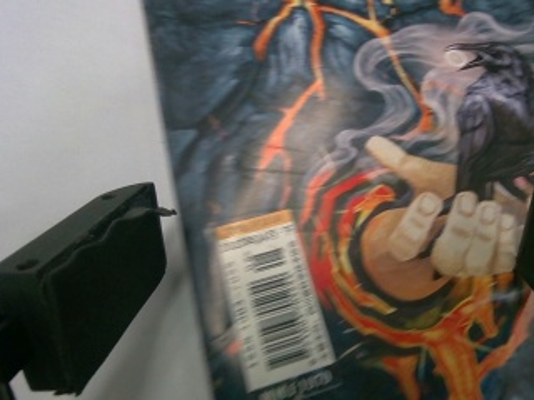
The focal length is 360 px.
[request] If the magazine seen at [397, 192] shifted slightly left in the frame, would the horizontal distance between the magazine seen at [397, 192] and the barcode sticker seen at [272, 299] shrink? Answer in JSON.
[reply] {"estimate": "yes"}
[request] Panning a tight window horizontally from the magazine seen at [397, 192] toward the barcode sticker seen at [272, 299]: is that a pan to the left or right? Answer in JSON.
[reply] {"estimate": "left"}
